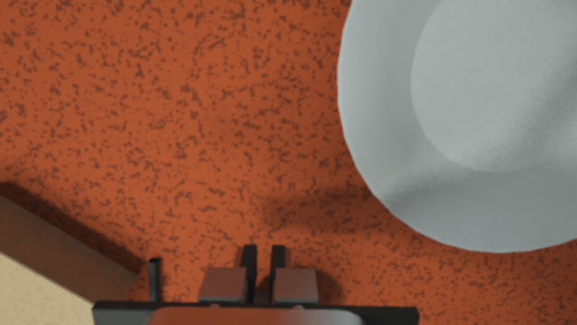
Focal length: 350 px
Point (26,293) is how far from the camera?

roughly 213 mm

Compute the depth of the plate seen at (466,116) in camera coordinates.

roughly 225 mm

Is point (534,10) more remote from the camera than point (125,255)?

no

Work out how far point (368,8) is from the camera's viewpoint.

roughly 189 mm

Need the farther of point (526,37) and point (570,273) from the camera.

point (570,273)

Tell me how far into the scene point (396,255) sits, measured from the camera.

roughly 259 mm

